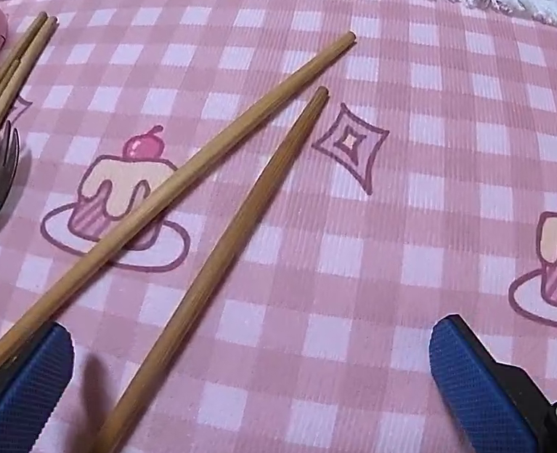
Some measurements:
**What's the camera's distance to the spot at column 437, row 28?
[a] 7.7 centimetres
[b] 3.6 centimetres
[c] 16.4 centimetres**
[c]

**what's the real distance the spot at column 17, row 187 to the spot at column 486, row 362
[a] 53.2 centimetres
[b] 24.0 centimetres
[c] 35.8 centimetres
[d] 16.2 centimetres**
[d]

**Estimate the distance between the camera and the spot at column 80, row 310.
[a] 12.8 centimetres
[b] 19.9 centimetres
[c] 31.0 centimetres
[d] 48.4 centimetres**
[a]

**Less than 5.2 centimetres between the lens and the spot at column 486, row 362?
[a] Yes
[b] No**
[b]

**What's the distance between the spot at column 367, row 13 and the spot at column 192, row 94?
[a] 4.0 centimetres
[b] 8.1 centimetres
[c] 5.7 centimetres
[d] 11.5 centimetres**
[b]

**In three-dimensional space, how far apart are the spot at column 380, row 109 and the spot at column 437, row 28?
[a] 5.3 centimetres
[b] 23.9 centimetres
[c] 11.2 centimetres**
[a]

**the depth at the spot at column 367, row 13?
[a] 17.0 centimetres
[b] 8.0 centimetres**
[a]

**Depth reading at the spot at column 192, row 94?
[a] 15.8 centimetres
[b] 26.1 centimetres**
[a]

